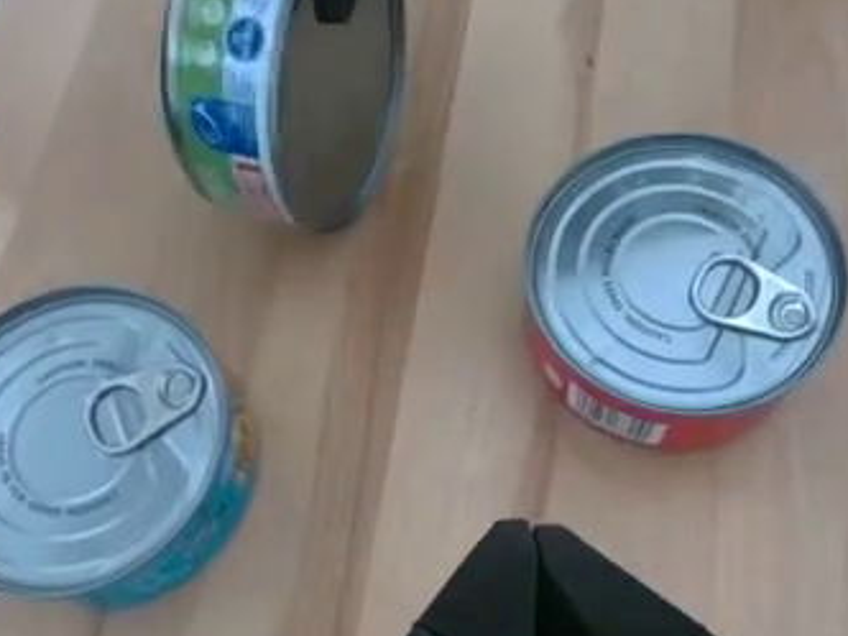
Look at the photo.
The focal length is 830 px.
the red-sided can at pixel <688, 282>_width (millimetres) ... 85
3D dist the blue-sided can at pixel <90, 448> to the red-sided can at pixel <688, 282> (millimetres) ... 164
